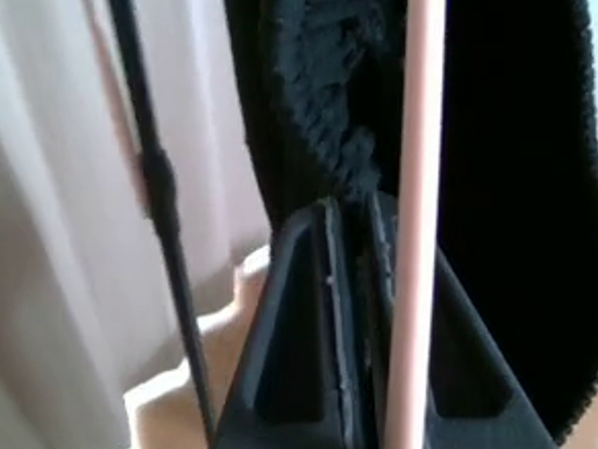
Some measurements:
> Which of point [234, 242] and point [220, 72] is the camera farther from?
Point [234, 242].
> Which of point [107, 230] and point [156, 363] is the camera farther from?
Point [156, 363].
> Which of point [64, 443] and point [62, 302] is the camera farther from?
Point [64, 443].
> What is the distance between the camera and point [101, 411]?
1174 mm.
